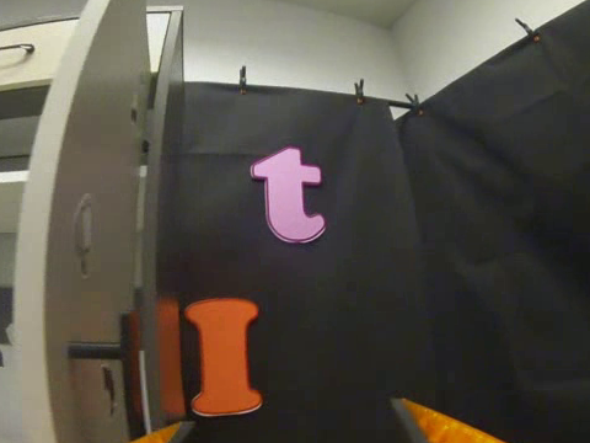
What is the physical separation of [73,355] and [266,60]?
6.037 feet

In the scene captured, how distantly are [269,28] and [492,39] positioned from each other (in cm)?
109.4

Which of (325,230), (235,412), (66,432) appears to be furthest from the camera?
(325,230)

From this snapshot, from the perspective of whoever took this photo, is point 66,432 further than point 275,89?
No

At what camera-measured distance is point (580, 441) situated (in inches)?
20.80

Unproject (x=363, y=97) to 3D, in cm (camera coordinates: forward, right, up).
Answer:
(120.7, 22.2, 45.6)

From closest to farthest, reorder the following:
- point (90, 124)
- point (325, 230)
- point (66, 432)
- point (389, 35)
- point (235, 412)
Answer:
point (66, 432), point (90, 124), point (235, 412), point (325, 230), point (389, 35)

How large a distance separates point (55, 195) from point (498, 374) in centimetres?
94.7

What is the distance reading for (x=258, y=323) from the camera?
2.967 ft

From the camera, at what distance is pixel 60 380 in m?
0.14

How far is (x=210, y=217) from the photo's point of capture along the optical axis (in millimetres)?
963

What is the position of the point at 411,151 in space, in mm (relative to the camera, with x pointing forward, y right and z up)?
(1159, 357, 246)

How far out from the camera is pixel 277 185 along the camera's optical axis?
3.352 feet

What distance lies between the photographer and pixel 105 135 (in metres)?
0.25

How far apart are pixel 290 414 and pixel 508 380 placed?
529mm

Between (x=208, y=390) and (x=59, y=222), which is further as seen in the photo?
(x=208, y=390)

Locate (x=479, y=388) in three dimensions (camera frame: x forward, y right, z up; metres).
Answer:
(0.805, 0.459, -0.450)

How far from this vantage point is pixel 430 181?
1067mm

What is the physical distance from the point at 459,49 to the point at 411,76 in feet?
1.19

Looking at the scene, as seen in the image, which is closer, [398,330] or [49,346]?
[49,346]

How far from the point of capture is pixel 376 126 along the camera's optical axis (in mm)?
1165

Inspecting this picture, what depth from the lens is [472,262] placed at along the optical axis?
2.980ft

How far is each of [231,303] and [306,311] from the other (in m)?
0.18
